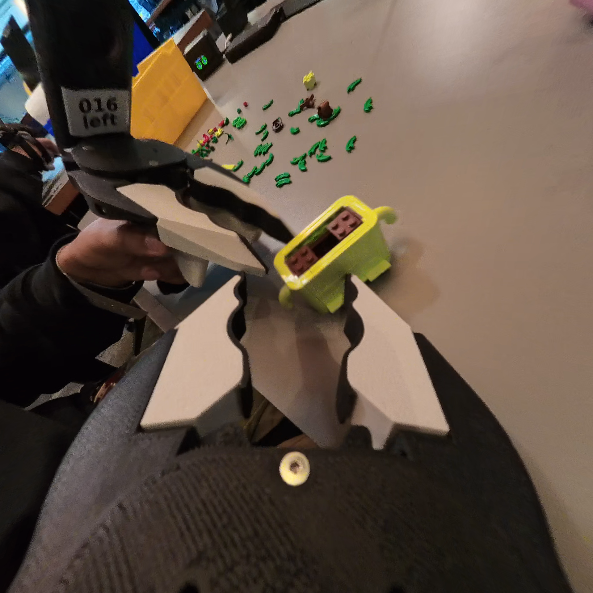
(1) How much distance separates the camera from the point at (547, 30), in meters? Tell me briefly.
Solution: In camera coordinates, the point at (547, 30) has a depth of 0.179 meters.
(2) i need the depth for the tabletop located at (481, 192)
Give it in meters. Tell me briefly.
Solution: From the lens, the tabletop located at (481, 192) is about 0.154 meters away.
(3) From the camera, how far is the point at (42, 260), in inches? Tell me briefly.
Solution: Relative to the camera, the point at (42, 260) sits at a depth of 31.2 inches.
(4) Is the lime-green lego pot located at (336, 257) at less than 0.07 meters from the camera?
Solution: no
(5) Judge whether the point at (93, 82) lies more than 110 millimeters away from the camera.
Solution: yes
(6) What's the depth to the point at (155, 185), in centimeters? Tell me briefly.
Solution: The distance from the camera to the point at (155, 185) is 15.9 centimeters.
